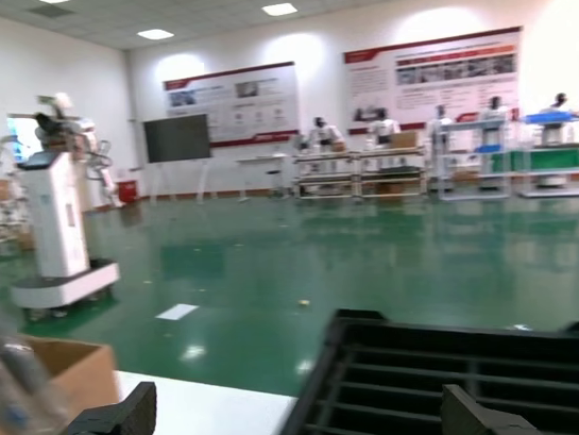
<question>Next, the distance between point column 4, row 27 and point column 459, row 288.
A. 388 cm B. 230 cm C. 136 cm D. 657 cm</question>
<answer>D. 657 cm</answer>
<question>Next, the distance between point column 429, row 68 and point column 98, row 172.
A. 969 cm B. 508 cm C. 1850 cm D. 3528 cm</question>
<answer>B. 508 cm</answer>
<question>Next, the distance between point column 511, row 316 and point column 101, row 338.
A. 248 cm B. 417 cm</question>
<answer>A. 248 cm</answer>
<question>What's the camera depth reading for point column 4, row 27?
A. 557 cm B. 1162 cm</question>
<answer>A. 557 cm</answer>
